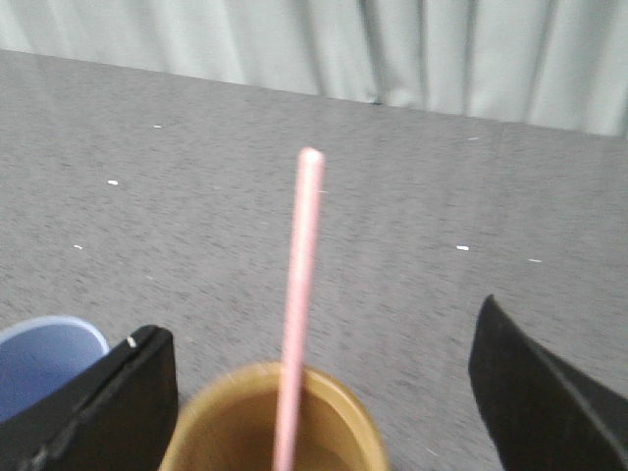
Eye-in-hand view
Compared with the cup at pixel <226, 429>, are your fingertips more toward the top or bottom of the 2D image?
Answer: Top
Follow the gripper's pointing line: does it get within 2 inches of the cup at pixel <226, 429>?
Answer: Nope
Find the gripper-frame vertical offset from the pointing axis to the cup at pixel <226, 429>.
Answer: 3.2 inches down
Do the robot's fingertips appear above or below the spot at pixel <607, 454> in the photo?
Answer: Above
